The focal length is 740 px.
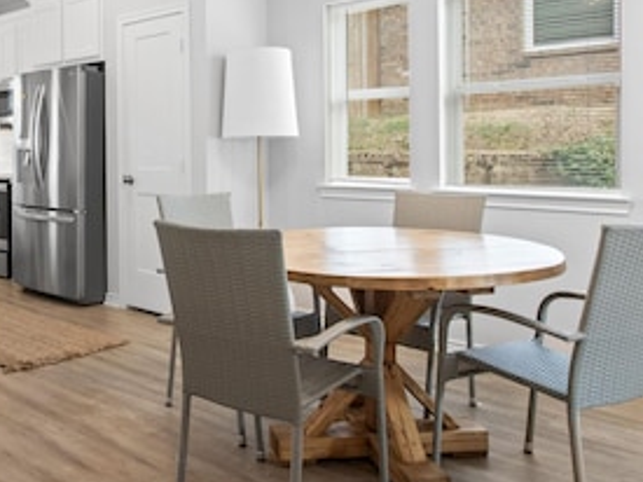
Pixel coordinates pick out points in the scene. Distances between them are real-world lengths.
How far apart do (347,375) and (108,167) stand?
11.2 ft

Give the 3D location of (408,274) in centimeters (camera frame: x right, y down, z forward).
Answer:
(23, 9, 227)

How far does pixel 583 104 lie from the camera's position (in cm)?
407

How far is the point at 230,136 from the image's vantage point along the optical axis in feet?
14.6

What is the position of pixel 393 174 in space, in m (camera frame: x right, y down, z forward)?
(0.41, -0.42, 4.71)

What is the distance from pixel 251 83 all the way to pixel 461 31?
121 centimetres

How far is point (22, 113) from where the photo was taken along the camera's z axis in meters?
5.46

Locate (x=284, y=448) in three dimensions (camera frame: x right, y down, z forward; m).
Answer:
(-0.15, 0.74, 2.78)

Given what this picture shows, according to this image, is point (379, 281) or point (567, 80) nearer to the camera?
point (379, 281)

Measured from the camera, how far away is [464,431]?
2.97 meters

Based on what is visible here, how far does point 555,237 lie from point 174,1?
8.69ft

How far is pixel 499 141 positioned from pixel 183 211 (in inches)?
73.7

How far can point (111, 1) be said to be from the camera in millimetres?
5052

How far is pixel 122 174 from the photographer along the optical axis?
16.7 ft

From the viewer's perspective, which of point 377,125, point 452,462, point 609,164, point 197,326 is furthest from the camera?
point 377,125

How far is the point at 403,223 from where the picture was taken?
375cm

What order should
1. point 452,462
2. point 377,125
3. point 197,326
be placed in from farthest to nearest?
point 377,125 → point 452,462 → point 197,326

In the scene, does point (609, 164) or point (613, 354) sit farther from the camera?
point (609, 164)

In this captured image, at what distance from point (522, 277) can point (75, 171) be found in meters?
3.60

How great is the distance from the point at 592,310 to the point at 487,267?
302 mm

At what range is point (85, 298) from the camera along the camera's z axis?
5.17 m

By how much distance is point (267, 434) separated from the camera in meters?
2.97
